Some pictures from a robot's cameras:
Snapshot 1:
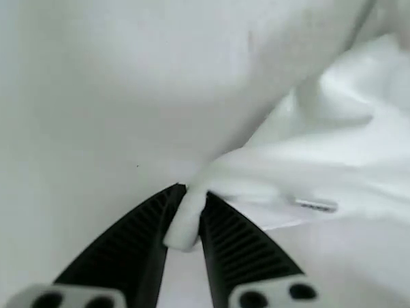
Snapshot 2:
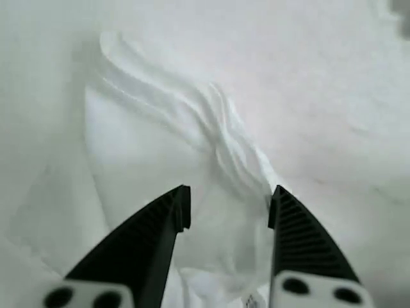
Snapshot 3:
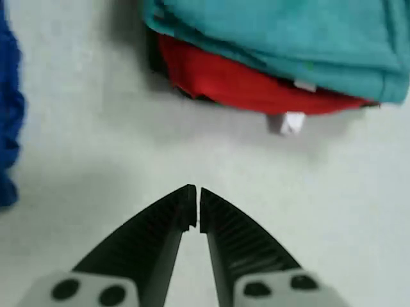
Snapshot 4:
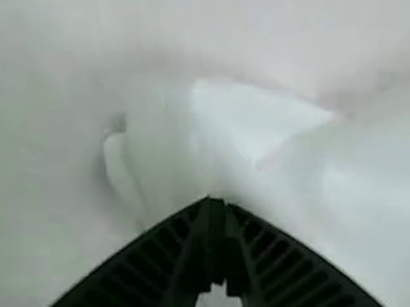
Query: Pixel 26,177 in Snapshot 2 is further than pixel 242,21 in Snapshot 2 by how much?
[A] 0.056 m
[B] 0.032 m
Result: [B] 0.032 m
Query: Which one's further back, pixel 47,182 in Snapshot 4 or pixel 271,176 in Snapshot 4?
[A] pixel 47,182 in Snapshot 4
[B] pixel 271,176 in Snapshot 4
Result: [A] pixel 47,182 in Snapshot 4
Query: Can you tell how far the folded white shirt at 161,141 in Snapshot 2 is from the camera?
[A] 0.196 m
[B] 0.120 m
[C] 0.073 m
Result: [A] 0.196 m
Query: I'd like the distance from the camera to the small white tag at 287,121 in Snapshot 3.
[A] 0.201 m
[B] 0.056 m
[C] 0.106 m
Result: [A] 0.201 m
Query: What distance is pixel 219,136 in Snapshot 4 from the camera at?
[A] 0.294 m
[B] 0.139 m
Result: [B] 0.139 m
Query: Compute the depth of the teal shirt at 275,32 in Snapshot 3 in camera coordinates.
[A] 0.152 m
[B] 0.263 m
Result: [A] 0.152 m
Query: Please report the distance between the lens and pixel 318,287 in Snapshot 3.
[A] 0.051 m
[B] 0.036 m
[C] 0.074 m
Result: [C] 0.074 m
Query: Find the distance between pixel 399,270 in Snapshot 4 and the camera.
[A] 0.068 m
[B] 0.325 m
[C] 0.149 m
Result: [C] 0.149 m
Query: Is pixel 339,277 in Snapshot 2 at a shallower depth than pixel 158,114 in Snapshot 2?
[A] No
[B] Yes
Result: [B] Yes
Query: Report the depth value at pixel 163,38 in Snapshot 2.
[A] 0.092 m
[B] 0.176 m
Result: [B] 0.176 m
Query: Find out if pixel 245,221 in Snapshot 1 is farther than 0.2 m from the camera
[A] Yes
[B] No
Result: [B] No
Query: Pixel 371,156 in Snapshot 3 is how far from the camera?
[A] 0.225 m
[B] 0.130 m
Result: [A] 0.225 m
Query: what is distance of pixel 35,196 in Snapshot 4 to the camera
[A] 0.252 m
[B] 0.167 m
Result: [B] 0.167 m
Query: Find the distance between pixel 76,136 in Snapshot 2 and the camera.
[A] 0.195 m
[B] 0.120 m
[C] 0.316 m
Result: [A] 0.195 m
